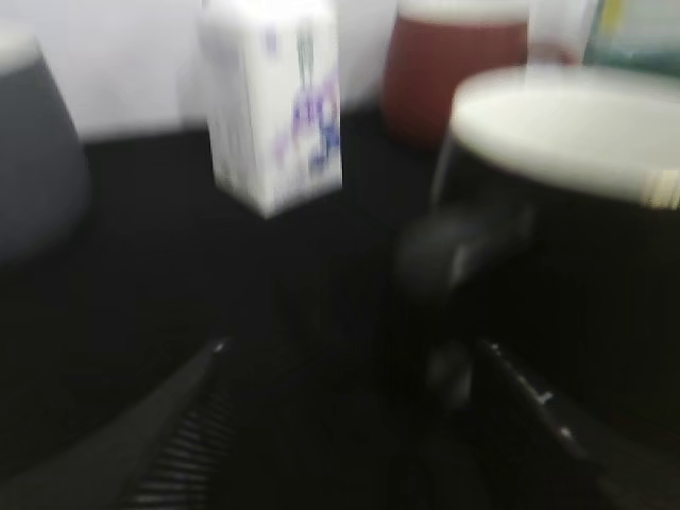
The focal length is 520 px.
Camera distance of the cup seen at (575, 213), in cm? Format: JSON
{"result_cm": 11.2}
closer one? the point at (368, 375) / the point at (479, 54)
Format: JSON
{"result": "point at (368, 375)"}
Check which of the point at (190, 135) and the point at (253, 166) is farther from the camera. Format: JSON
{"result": "point at (190, 135)"}
